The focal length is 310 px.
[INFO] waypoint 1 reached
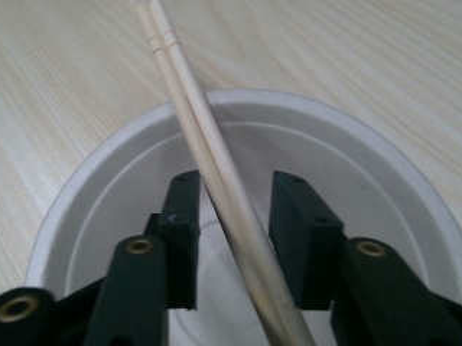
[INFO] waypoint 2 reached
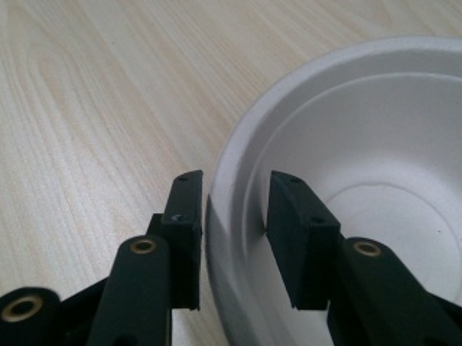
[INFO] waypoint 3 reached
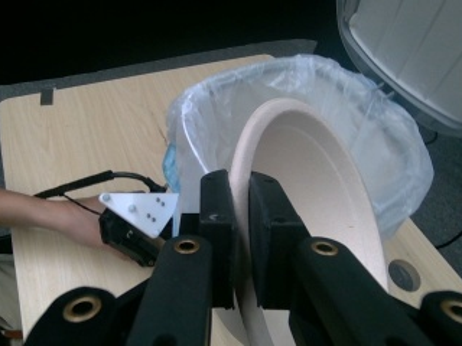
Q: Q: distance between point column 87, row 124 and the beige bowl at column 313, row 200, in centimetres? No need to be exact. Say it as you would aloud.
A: Forty-eight centimetres
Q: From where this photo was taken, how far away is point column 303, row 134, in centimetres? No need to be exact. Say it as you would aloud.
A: Twenty centimetres
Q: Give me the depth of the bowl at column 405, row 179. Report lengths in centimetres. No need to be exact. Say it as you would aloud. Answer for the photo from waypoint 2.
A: Fourteen centimetres
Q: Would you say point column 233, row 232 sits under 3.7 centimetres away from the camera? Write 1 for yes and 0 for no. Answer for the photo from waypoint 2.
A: 0
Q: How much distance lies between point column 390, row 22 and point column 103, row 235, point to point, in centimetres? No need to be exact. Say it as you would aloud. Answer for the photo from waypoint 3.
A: Thirty-six centimetres
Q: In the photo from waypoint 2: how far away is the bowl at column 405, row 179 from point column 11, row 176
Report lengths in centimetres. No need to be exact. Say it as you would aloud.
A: Eighteen centimetres
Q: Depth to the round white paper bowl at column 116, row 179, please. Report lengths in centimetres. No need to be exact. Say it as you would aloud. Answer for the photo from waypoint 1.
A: Eleven centimetres
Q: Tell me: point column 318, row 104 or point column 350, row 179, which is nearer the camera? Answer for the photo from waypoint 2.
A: Point column 318, row 104
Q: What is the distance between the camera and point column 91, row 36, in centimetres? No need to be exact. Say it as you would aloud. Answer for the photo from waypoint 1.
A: Eighteen centimetres
